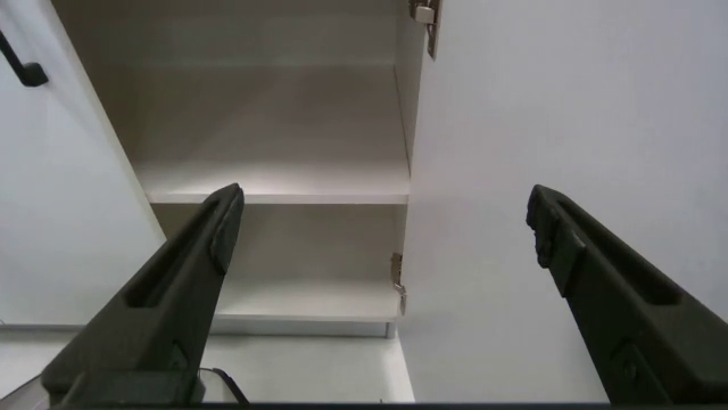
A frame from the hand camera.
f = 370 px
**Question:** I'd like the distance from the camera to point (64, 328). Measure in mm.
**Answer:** 806 millimeters

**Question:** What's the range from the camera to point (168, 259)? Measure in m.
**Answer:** 0.09 meters

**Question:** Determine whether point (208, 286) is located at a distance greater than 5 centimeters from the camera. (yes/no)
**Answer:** yes

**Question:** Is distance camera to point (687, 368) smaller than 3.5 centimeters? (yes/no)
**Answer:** no

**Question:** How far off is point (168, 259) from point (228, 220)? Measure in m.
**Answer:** 0.02 meters

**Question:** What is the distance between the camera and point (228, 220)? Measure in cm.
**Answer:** 11 centimeters

